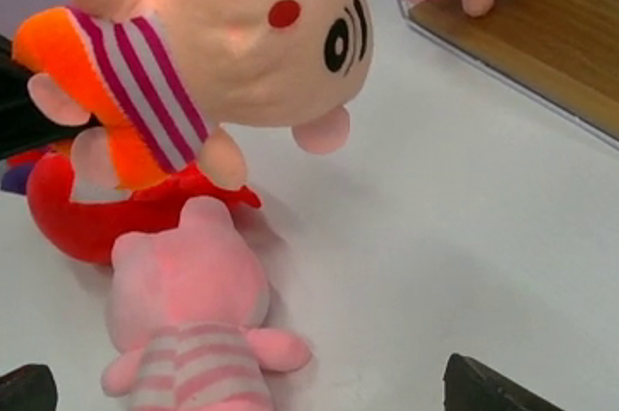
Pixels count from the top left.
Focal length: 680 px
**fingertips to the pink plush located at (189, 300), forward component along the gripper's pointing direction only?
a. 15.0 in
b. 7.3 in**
b. 7.3 in

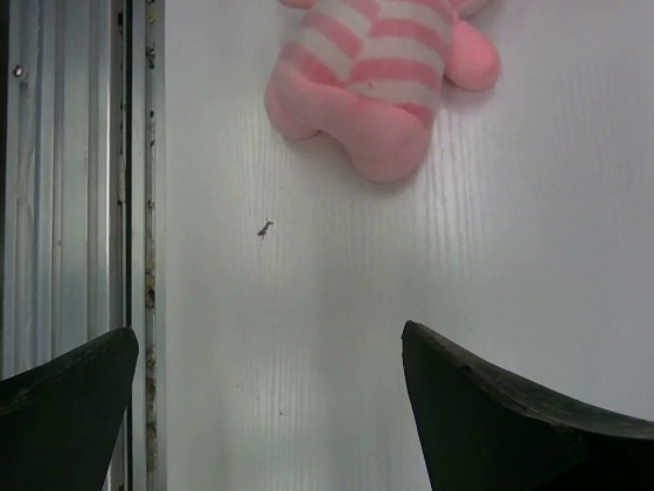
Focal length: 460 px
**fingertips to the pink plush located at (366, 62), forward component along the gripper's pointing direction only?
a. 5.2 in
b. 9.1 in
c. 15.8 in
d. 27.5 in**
a. 5.2 in

